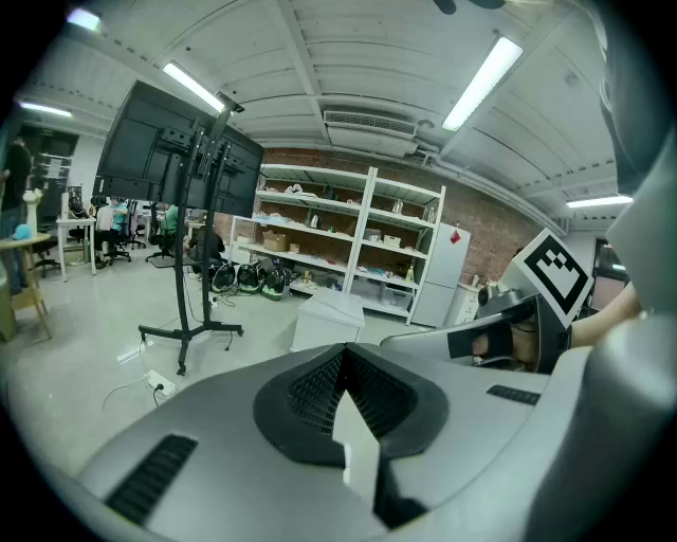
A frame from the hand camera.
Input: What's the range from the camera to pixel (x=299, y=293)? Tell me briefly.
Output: Close to 2.5 meters.
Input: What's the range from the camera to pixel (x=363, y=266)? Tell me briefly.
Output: Close to 2.8 meters.
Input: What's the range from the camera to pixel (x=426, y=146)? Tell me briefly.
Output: Close to 2.0 meters.
